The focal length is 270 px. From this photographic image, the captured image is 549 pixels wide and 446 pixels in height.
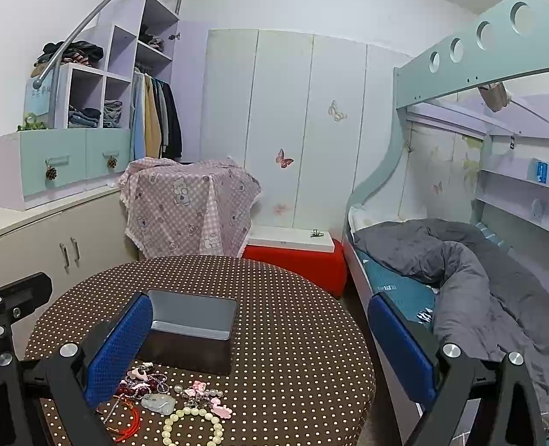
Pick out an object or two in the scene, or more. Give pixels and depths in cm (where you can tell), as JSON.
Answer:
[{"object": "pale bead bracelet", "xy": [193, 431]}, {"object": "jade pendant", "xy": [159, 403], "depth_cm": 23.5}, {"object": "red cord bracelet", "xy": [126, 422]}]

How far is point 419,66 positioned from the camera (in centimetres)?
116.6

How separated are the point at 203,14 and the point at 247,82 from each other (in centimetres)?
70.9

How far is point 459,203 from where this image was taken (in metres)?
1.761

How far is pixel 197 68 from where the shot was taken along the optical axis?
158.7 cm

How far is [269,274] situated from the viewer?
1.921 feet

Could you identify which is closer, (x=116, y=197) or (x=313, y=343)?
(x=313, y=343)

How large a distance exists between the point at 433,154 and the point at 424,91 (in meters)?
0.672

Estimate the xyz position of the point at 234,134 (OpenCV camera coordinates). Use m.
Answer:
(-0.278, -0.623, 1.783)

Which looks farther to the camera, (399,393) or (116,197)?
(116,197)

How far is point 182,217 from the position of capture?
120.5cm

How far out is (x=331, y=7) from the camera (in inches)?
57.34

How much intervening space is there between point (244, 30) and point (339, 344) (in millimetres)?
1989

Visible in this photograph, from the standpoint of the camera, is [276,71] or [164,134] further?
[276,71]

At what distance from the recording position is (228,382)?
0.298m

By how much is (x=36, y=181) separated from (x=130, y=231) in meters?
0.577

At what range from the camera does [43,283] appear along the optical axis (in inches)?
4.11

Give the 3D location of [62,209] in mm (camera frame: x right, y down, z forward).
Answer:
(-776, -48, 752)
